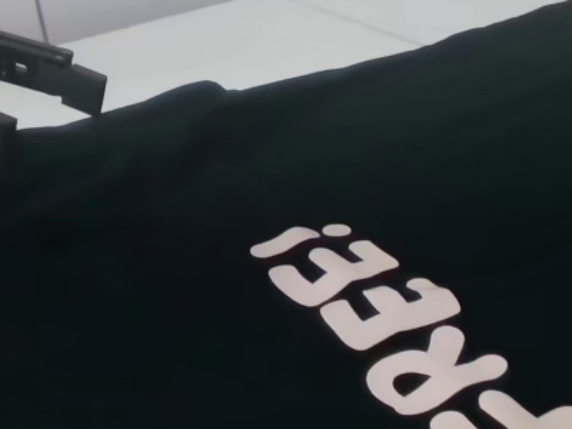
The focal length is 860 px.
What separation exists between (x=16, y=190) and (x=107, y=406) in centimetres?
19.7

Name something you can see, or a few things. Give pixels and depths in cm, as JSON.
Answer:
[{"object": "shirt", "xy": [195, 273], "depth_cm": 40.0}, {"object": "letters", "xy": [442, 353], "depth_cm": 33.6}]

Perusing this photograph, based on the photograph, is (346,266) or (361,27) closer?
(346,266)

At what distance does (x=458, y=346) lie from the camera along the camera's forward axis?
34.0 cm

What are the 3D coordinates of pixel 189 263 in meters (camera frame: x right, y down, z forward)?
(-0.046, 0.023, 0.408)

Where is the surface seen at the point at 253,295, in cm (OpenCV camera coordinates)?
(-1.4, 3.5, 38.0)

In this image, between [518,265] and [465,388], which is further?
[518,265]

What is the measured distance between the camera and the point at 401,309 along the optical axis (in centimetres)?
36.3

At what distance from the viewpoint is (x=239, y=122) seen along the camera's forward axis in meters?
0.536

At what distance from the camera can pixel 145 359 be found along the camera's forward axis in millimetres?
349

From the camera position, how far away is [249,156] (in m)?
0.499

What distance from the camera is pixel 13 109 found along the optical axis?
24.37 inches

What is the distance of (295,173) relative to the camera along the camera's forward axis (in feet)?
1.565

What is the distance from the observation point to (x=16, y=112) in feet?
2.019

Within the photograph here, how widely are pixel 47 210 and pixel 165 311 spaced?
0.400 ft

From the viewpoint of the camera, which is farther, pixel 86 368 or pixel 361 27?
pixel 361 27

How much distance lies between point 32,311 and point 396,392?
0.550 ft

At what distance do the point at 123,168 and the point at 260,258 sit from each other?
0.131 m
